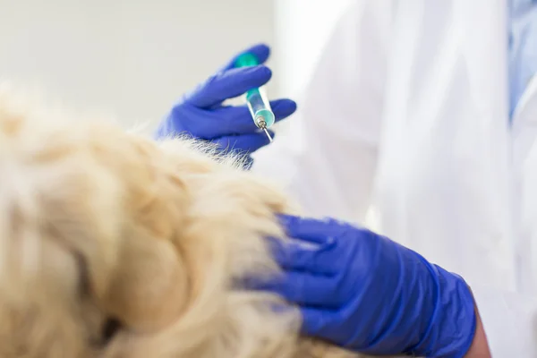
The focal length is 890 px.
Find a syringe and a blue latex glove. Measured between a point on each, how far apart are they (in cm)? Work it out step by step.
Syringe: at (257, 98), depth ≈ 87.0 cm
Blue latex glove: at (220, 116), depth ≈ 86.4 cm
Offset across the image ≈ 4.0 cm
Depth offset = 87.0 − 86.4 = 0.6 cm
Distance = √(offset across the image² + depth offset²) = √(4.0² + 0.6²) = 4.0 cm
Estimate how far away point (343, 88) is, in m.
0.979
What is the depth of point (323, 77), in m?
0.982
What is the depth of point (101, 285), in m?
0.523
